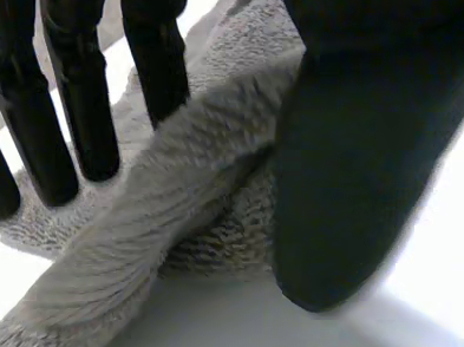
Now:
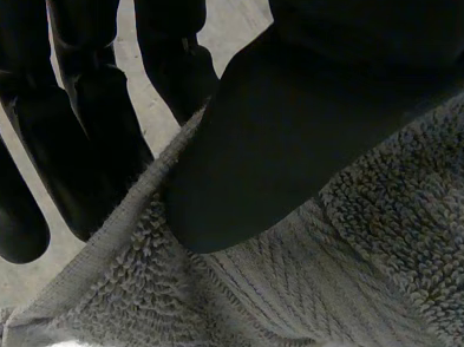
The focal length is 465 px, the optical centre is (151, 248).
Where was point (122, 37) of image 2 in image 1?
out of view
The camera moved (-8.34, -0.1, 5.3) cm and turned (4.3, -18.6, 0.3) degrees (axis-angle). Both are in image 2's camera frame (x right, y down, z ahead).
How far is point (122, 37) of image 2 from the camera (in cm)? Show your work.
In image 1: out of view, so can't triangulate
Depth ≈ 59.1 cm
